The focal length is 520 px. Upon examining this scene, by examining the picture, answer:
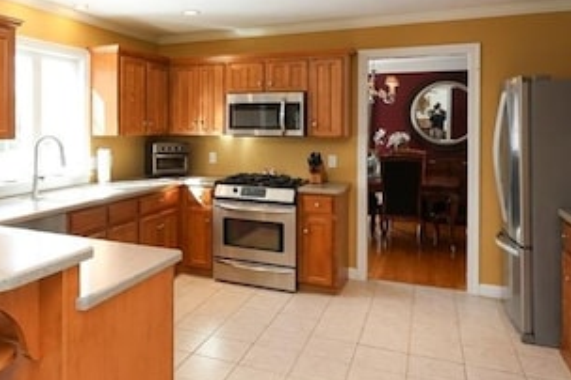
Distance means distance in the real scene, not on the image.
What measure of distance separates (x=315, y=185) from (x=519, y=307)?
1.86 metres

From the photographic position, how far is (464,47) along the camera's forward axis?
4.89 metres

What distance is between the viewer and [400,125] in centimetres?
900

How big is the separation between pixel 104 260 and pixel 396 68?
293 inches

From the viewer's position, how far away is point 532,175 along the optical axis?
3.86 m

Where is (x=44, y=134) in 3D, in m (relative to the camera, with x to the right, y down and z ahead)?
(-2.08, -0.48, 4.15)

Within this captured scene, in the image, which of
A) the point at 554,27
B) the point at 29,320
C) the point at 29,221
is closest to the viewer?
the point at 29,320

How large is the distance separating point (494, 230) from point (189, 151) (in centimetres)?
302

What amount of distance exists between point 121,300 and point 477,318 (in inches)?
133

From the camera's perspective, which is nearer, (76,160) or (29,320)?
(29,320)

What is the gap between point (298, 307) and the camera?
4.45 metres

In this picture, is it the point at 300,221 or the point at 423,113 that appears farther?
the point at 423,113

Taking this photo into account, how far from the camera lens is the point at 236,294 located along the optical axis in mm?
4679

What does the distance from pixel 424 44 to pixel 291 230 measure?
81.2 inches

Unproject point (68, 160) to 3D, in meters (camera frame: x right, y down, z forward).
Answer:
(-1.99, -0.26, 4.46)

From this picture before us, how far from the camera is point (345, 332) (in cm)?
400

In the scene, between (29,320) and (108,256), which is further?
(108,256)

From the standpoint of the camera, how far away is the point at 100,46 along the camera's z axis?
184 inches

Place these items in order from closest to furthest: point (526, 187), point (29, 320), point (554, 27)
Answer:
point (29, 320) < point (526, 187) < point (554, 27)

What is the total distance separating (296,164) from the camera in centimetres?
545

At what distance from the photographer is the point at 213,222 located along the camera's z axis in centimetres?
497

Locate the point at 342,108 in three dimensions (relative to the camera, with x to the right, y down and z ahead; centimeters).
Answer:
(48, -77, 500)

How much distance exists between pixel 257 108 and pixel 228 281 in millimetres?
1693
